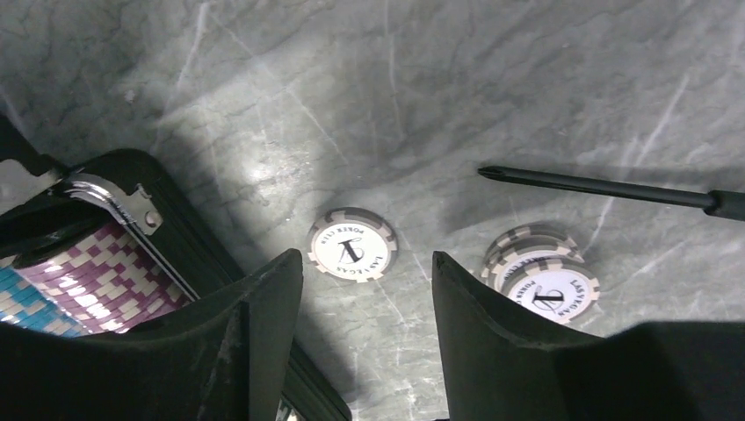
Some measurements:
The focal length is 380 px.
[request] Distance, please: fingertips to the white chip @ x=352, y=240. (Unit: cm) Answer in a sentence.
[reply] The white chip @ x=352, y=240 is located 1.9 centimetres from the end effector's fingertips.
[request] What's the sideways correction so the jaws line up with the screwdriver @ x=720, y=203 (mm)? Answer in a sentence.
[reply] With respect to the gripper tips, the lateral displacement of the screwdriver @ x=720, y=203 is 123 millimetres right.
